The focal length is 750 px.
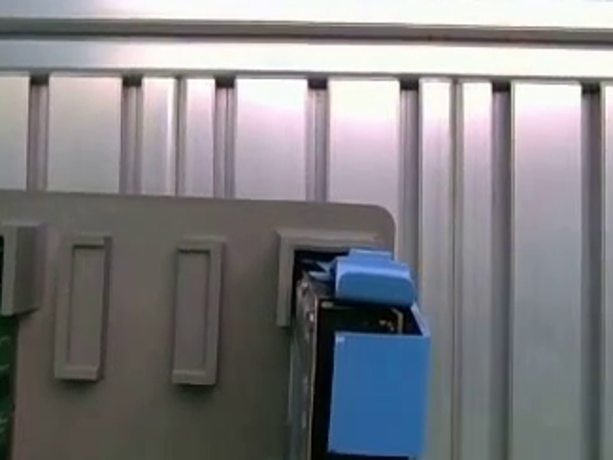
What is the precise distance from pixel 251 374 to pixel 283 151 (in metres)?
0.09

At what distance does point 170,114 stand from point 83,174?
0.146 ft

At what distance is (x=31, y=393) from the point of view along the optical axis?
30.9cm

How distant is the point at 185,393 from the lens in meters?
0.31

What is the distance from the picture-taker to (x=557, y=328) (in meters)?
0.32

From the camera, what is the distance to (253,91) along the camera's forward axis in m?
0.32

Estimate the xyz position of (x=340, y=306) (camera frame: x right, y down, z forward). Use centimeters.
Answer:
(0.7, 1.6, 16.3)

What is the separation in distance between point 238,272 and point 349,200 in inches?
2.21

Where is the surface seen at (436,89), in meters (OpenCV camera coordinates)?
(0.056, -0.061, 0.321)

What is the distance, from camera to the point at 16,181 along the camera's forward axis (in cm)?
31.4

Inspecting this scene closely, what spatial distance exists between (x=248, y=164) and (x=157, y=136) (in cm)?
4.0

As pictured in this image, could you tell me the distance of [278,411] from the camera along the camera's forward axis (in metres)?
0.31

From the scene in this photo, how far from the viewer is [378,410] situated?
16.0 cm

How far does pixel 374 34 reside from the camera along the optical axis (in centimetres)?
32.0

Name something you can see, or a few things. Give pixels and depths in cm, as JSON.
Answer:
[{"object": "disk", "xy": [357, 389], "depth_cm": 16.0}]
